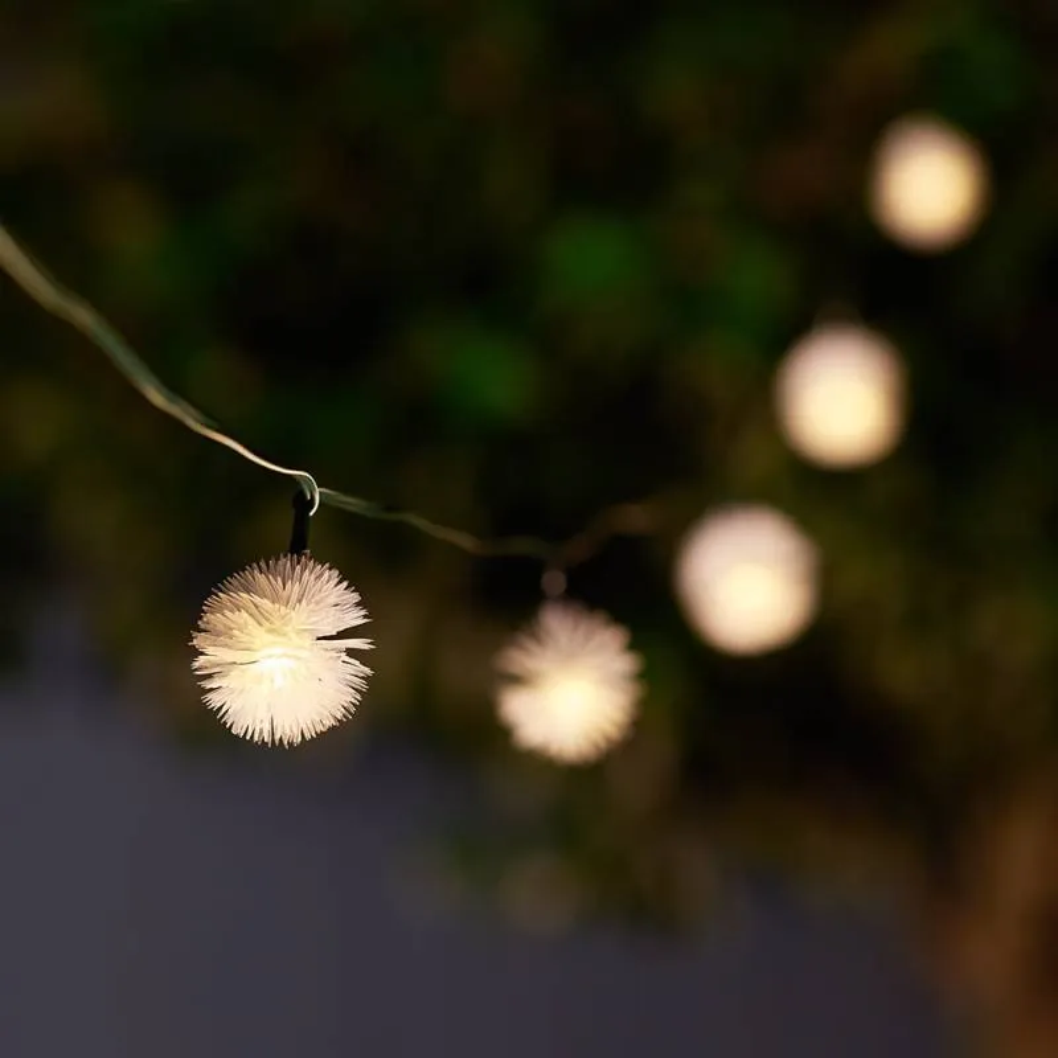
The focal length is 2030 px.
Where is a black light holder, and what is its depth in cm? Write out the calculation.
Position in the image: (300, 523)
Endpoints: (298, 553), (303, 489)
Size in the image = √((303 - 298)² + (553 - 489)²) = 64 px
Actual size ≈ 1.6 cm
Distance from the camera = focal length · actual size / size in the image = 2030 · 1.6 / 64 = 50.8 cm
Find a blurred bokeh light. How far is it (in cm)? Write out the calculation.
Position in the image: (747, 579)
Endpoints: (725, 508), (770, 650)
Size in the image = √((770 - 725)² + (650 - 508)²) = 149 px
Actual size ≈ 5.3 cm
Distance from the camera = focal length · actual size / size in the image = 2030 · 5.3 / 149 = 72.2 cm
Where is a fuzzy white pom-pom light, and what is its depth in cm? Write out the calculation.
Position in the image: (282, 650)
Endpoints: (267, 742), (296, 554)
Size in the image = √((296 - 267)² + (742 - 554)²) = 190 px
Actual size ≈ 4.8 cm
Distance from the camera = focal length · actual size / size in the image = 2030 · 4.8 / 190 = 51.3 cm
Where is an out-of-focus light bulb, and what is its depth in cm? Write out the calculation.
Position in the image: (569, 684)
Endpoints: (561, 762), (577, 605)
Size in the image = √((577 - 561)² + (762 - 605)²) = 158 px
Actual size ≈ 5.0 cm
Distance from the camera = focal length · actual size / size in the image = 2030 · 5.0 / 158 = 64.2 cm
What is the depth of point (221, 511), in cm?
93.1
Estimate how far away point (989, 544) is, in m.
0.905
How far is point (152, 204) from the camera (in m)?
0.893
